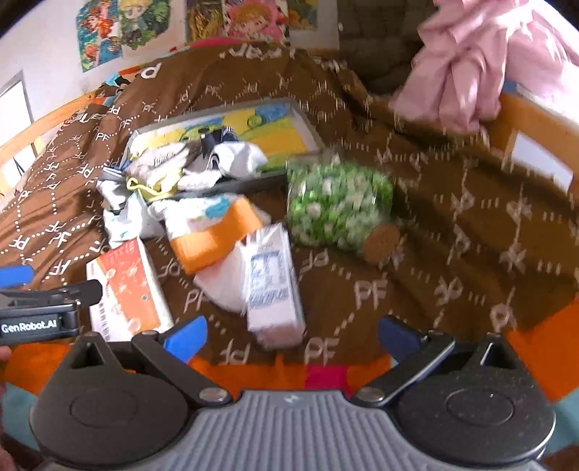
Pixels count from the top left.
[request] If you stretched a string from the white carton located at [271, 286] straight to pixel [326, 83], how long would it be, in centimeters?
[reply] around 54.1 centimeters
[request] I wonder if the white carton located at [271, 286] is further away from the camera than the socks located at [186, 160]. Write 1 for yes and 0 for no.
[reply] 0
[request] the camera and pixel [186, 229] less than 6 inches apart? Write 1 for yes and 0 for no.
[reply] 0
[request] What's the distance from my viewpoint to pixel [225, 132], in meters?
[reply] around 0.394 meters
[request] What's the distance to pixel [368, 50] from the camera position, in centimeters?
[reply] around 56.6 centimeters
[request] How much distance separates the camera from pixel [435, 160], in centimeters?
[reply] around 32.4 centimeters
